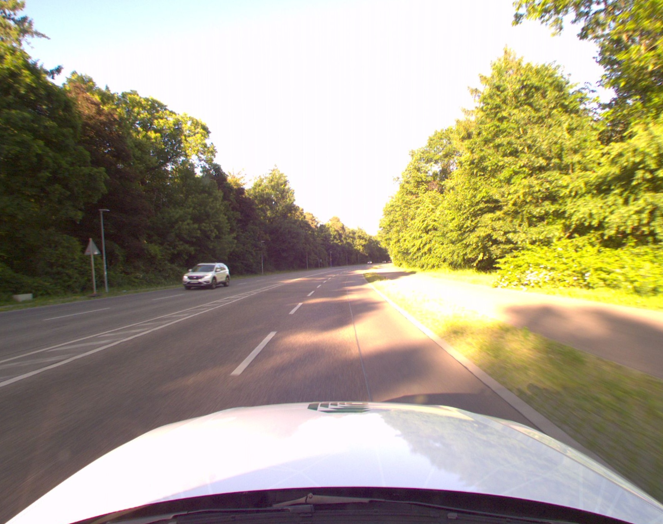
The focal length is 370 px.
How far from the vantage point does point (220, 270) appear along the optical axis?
2480 cm

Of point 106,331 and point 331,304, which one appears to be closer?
point 106,331

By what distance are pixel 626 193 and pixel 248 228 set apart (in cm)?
4936

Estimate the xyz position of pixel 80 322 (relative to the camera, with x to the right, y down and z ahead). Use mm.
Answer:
(-6996, 1652, 10375)

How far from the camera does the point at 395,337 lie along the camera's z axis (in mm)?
7462

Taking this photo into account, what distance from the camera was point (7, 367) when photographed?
5629mm

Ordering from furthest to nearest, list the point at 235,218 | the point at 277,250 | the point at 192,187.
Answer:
the point at 277,250, the point at 235,218, the point at 192,187

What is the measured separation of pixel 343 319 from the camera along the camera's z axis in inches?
379

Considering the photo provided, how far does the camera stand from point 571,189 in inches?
639

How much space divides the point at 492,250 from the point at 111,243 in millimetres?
26323

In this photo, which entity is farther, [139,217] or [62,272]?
[139,217]

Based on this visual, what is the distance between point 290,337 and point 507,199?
1446 centimetres

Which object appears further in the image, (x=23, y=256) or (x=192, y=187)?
(x=192, y=187)

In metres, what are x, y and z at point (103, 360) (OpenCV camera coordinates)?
(-3.73, 1.59, 6.07)

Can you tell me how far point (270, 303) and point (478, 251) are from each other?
14.7 meters

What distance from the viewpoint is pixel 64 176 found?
20.3m

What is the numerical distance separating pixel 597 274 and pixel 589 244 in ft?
11.7

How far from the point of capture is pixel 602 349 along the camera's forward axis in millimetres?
5833

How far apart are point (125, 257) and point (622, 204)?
30.4 metres

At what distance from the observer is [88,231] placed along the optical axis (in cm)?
2757

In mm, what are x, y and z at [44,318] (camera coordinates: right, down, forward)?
(-8681, 1682, 11267)

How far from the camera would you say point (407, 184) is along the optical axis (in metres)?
50.3

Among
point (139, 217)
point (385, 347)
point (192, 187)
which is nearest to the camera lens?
point (385, 347)
